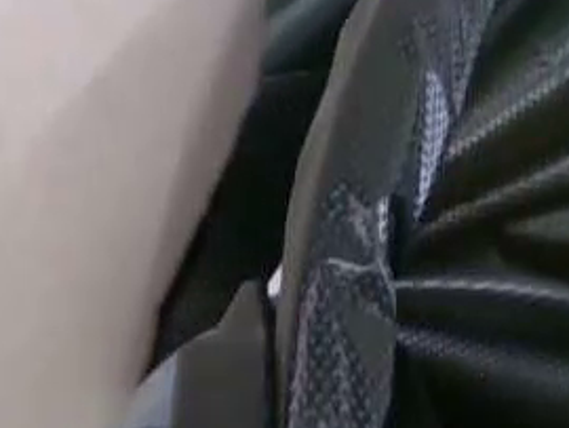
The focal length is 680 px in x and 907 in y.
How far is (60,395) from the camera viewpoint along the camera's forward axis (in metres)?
0.460

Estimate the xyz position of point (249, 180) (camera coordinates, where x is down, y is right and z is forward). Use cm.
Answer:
(-1.2, -1.7, 34.2)

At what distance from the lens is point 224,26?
1.253 feet

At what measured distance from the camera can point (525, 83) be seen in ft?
0.515

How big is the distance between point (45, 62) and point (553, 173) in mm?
284

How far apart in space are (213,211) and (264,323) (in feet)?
0.795

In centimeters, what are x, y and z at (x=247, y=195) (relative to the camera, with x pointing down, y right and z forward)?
(-0.6, -1.9, 34.5)

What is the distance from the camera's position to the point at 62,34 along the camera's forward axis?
0.364m

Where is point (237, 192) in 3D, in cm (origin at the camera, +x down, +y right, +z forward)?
(-0.7, -2.4, 34.6)

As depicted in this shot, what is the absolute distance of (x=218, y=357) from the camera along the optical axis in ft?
0.370

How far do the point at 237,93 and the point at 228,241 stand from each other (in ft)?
0.252

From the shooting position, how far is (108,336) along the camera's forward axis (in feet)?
1.476

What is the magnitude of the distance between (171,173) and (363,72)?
305 millimetres

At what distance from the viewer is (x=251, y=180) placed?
34.2cm

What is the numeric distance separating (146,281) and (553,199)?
316mm

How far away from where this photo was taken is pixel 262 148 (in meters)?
0.335

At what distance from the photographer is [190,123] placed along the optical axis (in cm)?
40.1
